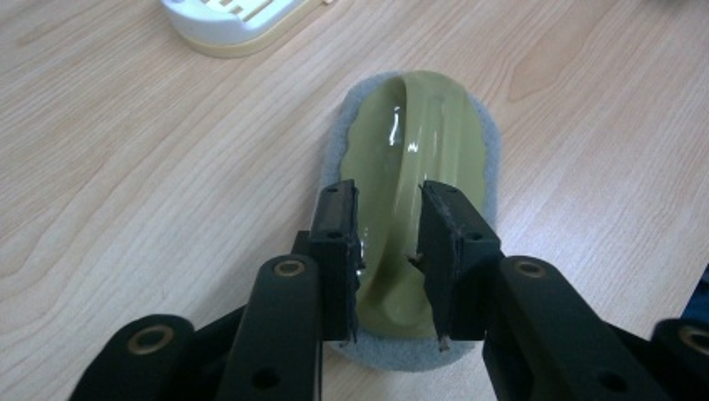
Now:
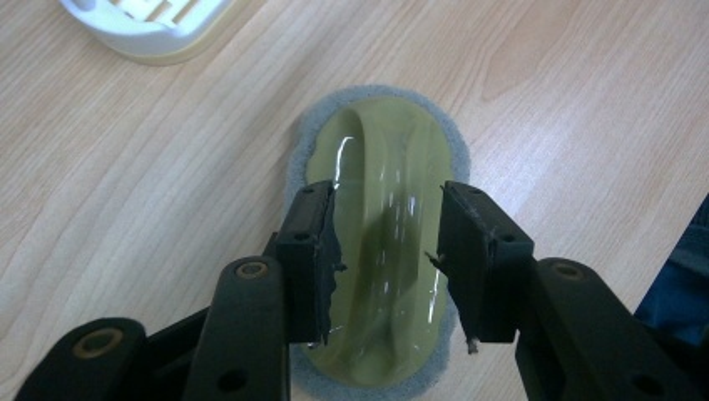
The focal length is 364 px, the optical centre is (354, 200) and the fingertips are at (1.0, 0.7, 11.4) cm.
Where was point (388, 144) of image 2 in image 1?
[428, 104]
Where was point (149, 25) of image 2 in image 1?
[225, 15]
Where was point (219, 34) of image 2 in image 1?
[279, 37]
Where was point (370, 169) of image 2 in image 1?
[410, 129]
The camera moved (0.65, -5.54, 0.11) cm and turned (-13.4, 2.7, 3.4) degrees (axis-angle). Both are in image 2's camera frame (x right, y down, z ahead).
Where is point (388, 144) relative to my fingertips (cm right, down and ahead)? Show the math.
Match in image 1: (428, 104)
Lens distortion: small
Without the rotation = (428, 104) rotated by (13.4, -2.7, -3.4) degrees = (408, 2)
Disparity in y = 2 - 144 = -142 px
Pixels from centre = 2 - 200 = -198 px
Depth = (focal length × move down - pixels from centre × move ahead) / disparity = (364 × (-5.54) - (-198) × 0.11) / (-142) = (-2016.56 - (-21.78)) / (-142) = -1994.78 / (-142) = 14.0 cm
Right of the camera = (x - centre x) × depth / focal length = (388 - 354) × 14.0 / 364 = 1.3 cm
Down from the camera = (y - centre y) × depth / focal length = (144 - 200) × 14.0 / 364 = -2.2 cm
From the fingertips = (right, down, depth) - fingertips = (1.3, -2.2, 14.0) - (1.0, 0.7, 11.4) = (0.3, -2.9, 2.6) cm
Between the fingers? no
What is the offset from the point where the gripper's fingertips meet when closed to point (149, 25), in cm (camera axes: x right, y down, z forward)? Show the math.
Match in image 1: (225, 15)
Lens distortion: small
Without the rotation = (225, 15) rotated by (13.4, -2.7, -3.4) degrees = (166, -104)
Disparity in y = -104 - 25 = -129 px
Pixels from centre = -104 - 200 = -304 px
Depth = (focal length × move down - pixels from centre × move ahead) / disparity = (364 × (-5.54) - (-304) × 0.11) / (-129) = (-2016.56 - (-33.44)) / (-129) = -1983.12 / (-129) = 15.4 cm
Right of the camera ≈ -8.8 cm
Down from the camera ≈ -7.5 cm
From the fingertips = (right, down, depth) - fingertips = (-8.8, -7.5, 15.4) - (1.0, 0.7, 11.4) = (-9.8, -8.2, 4.0) cm
Between the fingers? no
